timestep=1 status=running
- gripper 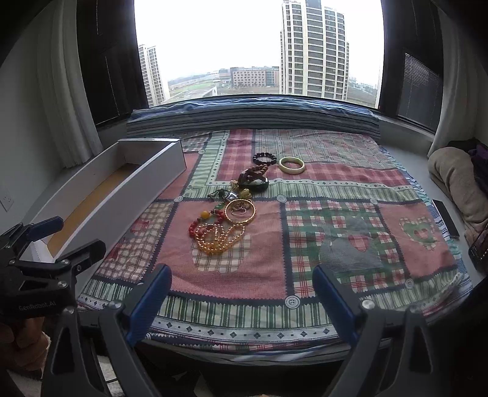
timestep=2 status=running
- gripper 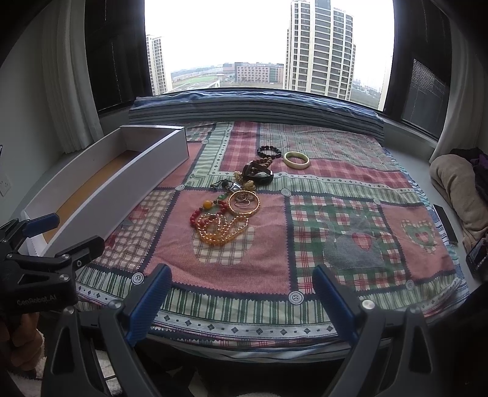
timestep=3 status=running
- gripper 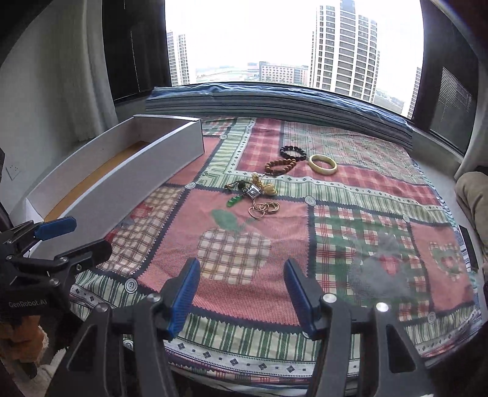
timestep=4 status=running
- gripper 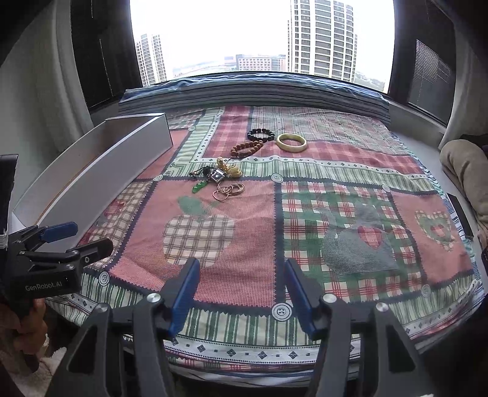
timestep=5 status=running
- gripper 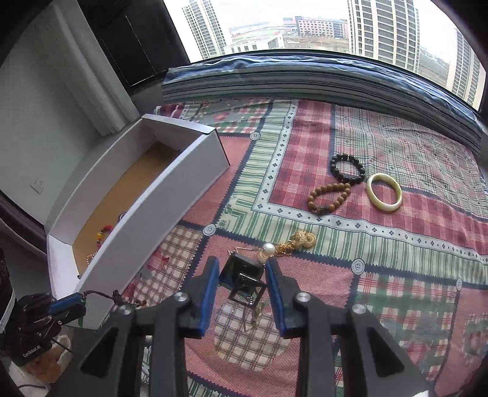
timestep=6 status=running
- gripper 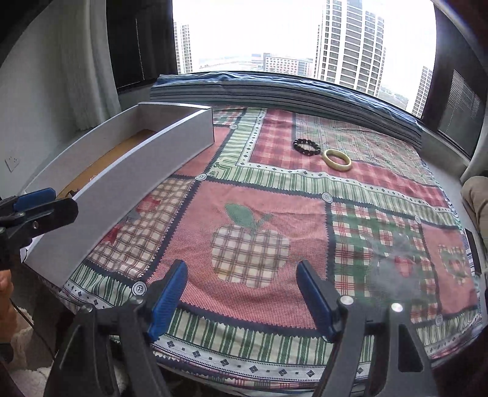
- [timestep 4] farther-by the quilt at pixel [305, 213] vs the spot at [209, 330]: 10 centimetres
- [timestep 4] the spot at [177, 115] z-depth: 62 centimetres
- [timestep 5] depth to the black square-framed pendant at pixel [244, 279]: 12 centimetres
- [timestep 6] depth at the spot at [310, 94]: 54 centimetres
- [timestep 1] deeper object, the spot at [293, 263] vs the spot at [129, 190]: the spot at [129, 190]
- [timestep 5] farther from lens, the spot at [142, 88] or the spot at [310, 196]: the spot at [142, 88]
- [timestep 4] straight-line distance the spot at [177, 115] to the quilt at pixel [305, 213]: 61 centimetres
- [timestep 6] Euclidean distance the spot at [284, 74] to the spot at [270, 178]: 59 centimetres
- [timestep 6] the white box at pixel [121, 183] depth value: 27 centimetres
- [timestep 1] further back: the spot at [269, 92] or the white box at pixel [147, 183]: the spot at [269, 92]
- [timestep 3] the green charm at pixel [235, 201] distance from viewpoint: 35 centimetres
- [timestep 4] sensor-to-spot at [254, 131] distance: 48 centimetres
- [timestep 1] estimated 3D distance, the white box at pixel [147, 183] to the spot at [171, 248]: 18 centimetres
